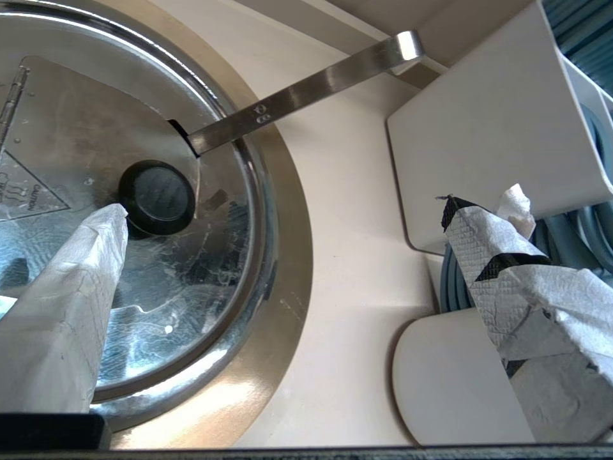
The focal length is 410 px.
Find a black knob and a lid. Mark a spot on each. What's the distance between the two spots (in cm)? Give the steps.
Black knob: at (157, 196), depth ≈ 21.1 cm
Lid: at (56, 121), depth ≈ 21.0 cm
Offset across the image ≈ 6.4 cm
Depth offset = 21.1 − 21.0 = 0.1 cm
Straight-line distance = √(offset across the image² + depth offset²) = √(6.4² + 0.1²) = 6.4 cm
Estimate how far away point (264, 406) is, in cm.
22.7
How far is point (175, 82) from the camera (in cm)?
25.9
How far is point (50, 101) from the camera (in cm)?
21.1
